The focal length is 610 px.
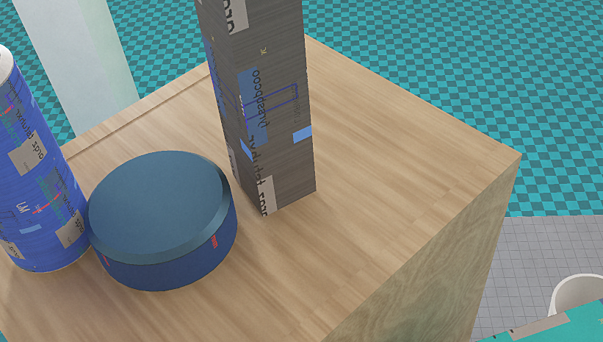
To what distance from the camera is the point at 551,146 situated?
1.995 meters

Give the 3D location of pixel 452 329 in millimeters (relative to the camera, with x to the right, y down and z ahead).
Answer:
(128, 135, 519)

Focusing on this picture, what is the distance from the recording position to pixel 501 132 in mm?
2054

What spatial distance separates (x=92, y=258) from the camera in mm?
368

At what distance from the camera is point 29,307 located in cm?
34.8

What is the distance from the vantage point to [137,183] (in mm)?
360

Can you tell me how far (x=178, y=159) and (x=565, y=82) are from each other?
2120 mm

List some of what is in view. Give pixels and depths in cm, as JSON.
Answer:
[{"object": "can", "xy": [161, 220], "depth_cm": 33.9}]

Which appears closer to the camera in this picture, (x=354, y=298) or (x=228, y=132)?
(x=354, y=298)

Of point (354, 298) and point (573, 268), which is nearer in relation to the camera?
point (354, 298)

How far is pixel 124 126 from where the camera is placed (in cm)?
44.7

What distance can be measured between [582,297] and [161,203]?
1.505 ft

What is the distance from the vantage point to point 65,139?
7.153ft

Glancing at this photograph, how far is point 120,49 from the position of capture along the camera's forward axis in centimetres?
209.2

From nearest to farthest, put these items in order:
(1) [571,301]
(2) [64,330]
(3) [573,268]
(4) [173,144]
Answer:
(2) [64,330] < (4) [173,144] < (1) [571,301] < (3) [573,268]

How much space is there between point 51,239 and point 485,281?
34.3cm

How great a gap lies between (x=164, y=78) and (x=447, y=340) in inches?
79.92

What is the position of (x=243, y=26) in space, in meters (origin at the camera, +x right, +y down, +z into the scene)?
(-0.027, -0.067, 0.282)
